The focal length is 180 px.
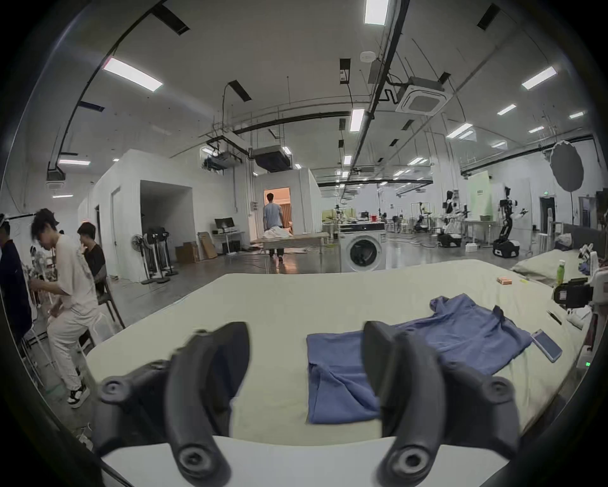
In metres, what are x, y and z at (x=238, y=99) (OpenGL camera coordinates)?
(-2.235, 4.941, -4.554)

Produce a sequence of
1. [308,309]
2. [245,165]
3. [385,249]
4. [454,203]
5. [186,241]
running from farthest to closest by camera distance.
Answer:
[245,165], [186,241], [454,203], [385,249], [308,309]

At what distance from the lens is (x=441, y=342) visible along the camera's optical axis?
1.182ft

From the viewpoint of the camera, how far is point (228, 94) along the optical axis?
413.8 cm

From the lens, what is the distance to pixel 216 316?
0.65 metres

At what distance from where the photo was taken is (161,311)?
2.066ft

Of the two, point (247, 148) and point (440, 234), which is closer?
point (440, 234)

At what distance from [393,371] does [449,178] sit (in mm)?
8183

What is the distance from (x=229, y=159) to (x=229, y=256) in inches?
136.33

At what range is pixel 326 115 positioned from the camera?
4039mm

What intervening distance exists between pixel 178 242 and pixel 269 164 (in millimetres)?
4324

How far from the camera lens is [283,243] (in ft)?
7.42

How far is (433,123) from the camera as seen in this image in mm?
5108

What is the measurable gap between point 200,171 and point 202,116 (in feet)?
7.88

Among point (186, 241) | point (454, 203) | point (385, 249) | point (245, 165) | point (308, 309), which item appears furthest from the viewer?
point (245, 165)

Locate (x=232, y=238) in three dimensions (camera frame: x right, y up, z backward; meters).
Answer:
(-2.840, 0.197, -6.708)

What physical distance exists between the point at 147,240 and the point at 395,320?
4167mm

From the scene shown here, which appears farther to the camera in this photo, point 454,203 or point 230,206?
point 230,206

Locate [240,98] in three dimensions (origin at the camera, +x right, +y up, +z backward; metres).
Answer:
(-2.168, 4.943, -4.521)

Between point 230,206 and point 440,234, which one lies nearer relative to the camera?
point 440,234

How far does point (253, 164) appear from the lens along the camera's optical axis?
7.01 m

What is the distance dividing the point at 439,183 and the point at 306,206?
559.0cm

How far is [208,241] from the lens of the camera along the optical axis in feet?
17.38
